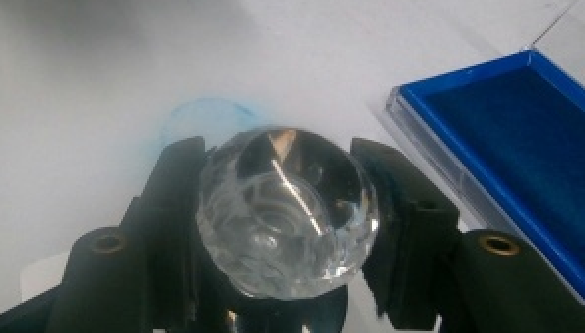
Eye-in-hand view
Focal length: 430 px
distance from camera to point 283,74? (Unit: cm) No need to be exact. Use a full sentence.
Measured from the camera, point 283,74 is 22 cm away.
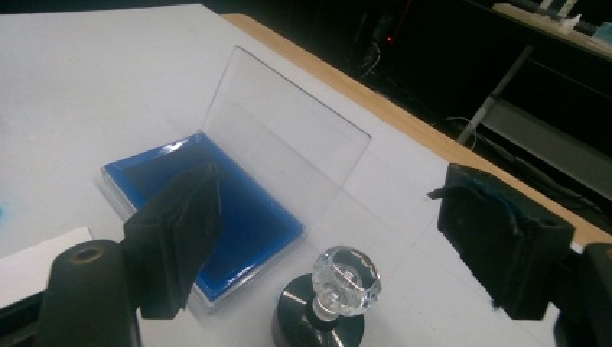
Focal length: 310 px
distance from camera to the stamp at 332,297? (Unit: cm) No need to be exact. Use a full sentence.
Measured from the camera, the stamp at 332,297 is 14 cm away.
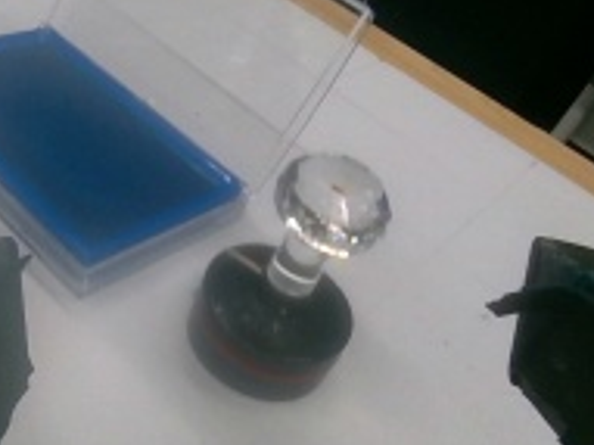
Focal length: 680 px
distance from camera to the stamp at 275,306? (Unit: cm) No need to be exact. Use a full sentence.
Measured from the camera, the stamp at 275,306 is 21 cm away.
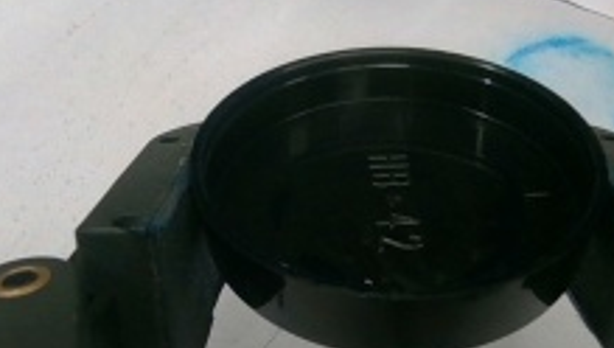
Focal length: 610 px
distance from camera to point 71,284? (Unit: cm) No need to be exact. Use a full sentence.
Measured from the camera, point 71,284 is 7 cm away.
